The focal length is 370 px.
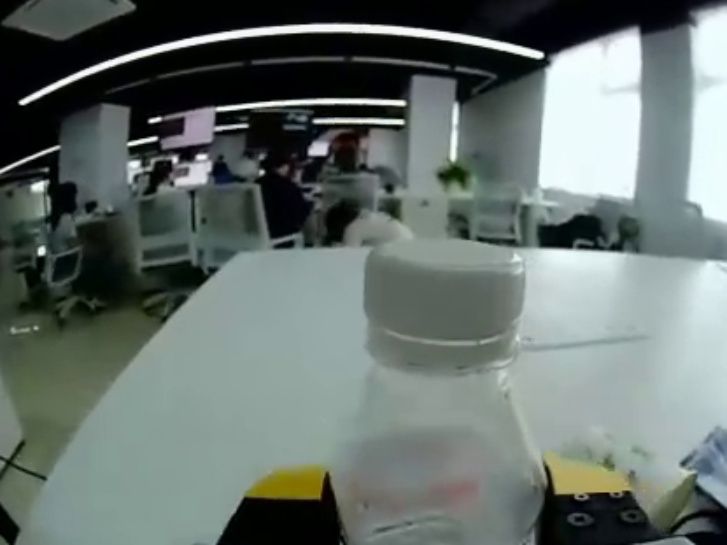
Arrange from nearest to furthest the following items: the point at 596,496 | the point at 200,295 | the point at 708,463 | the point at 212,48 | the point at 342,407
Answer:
1. the point at 596,496
2. the point at 708,463
3. the point at 342,407
4. the point at 200,295
5. the point at 212,48

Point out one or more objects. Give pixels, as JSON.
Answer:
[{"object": "clear plastic bottle", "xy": [437, 470]}]

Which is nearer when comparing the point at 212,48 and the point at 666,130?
the point at 666,130

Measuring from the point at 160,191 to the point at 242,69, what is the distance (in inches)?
130.24

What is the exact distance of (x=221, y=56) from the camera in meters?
4.279

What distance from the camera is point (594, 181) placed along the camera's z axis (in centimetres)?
315.7

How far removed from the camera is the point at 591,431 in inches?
7.46

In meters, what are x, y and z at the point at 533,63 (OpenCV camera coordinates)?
(2.112, -2.867, 4.045)

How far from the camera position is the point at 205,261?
7.753ft

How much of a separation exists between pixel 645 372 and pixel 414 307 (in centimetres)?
43.4

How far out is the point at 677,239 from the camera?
116.6 cm

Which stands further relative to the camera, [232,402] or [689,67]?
[689,67]

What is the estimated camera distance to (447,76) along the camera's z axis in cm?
524.0

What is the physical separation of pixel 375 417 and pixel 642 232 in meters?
1.553

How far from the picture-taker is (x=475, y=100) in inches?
229.74

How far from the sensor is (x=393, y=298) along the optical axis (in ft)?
0.224

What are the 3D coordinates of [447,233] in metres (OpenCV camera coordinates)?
(0.731, -0.343, 3.202)

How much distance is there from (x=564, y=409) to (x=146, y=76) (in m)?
5.946
